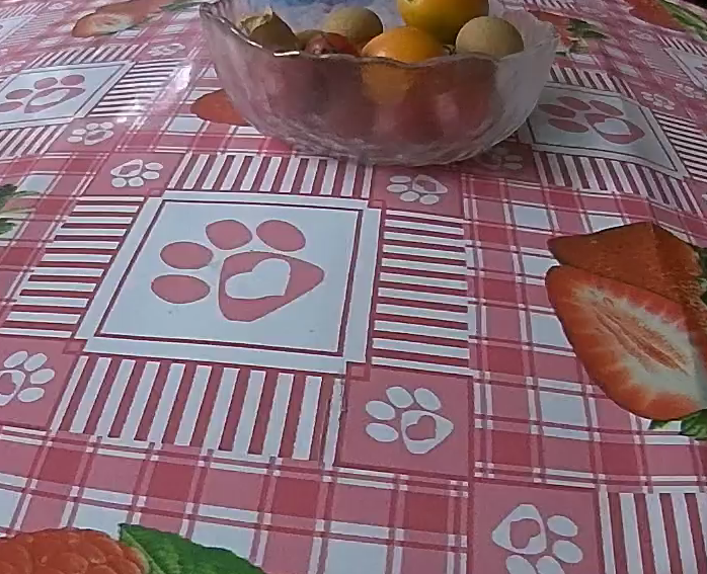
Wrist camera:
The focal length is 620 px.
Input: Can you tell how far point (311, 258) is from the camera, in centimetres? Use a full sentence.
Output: In this image, the depth of point (311, 258) is roughly 18.0 cm.
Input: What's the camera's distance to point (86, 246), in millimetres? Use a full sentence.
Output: The camera sees point (86, 246) at a depth of 184 mm.
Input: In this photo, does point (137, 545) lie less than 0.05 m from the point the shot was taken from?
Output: no
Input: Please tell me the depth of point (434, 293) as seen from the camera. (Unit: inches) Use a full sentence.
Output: Looking through the camera, point (434, 293) is about 6.8 in away.
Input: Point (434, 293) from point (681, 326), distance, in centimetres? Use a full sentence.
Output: As the crow flies, point (434, 293) to point (681, 326) is 7.6 cm.
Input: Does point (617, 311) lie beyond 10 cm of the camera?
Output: yes
